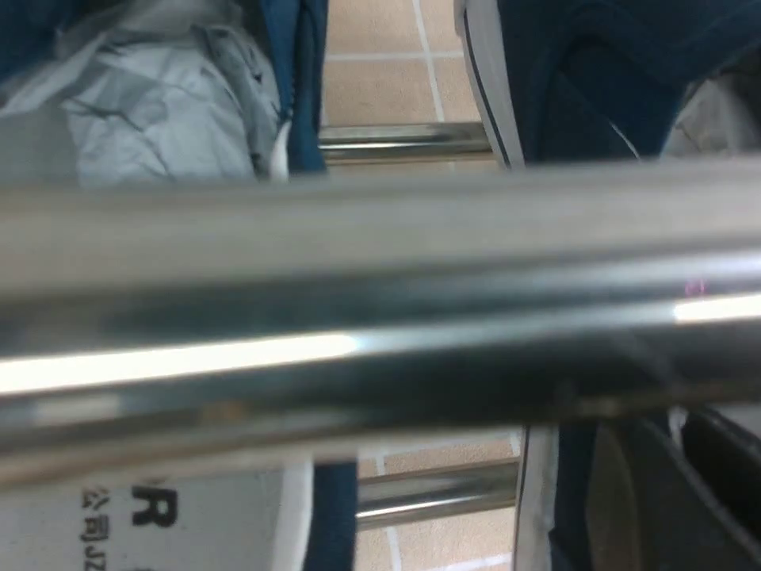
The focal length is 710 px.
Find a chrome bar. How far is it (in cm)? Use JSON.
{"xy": [428, 494], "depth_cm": 23.3}
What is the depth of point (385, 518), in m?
0.23
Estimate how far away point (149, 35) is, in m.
0.13
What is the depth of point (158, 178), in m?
0.13
